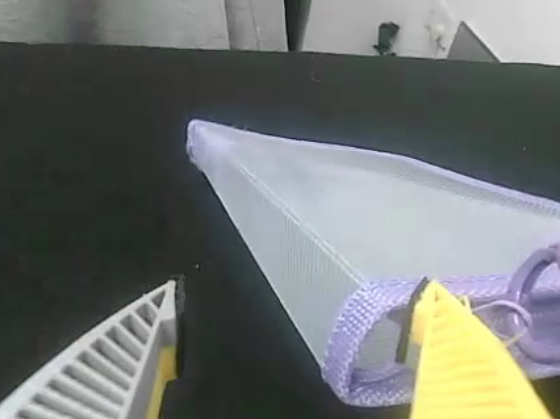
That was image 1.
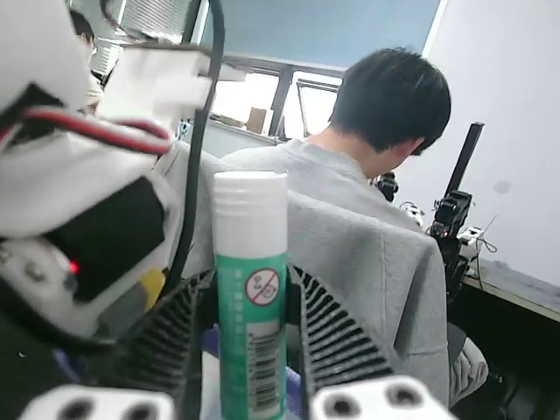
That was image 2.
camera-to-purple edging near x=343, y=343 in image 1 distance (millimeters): 143
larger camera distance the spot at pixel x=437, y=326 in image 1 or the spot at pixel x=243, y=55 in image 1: spot at pixel x=243, y=55 in image 1
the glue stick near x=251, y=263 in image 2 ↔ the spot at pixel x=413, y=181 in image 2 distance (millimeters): 1524
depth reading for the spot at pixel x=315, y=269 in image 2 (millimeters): 475
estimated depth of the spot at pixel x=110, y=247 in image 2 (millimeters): 109
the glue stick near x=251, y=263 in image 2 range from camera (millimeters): 118
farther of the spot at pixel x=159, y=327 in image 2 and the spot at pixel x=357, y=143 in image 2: spot at pixel x=357, y=143 in image 2
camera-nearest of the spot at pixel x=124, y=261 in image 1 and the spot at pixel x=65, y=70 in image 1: spot at pixel x=124, y=261 in image 1
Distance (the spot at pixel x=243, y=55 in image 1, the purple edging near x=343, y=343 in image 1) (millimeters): 341
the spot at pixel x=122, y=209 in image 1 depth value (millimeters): 311
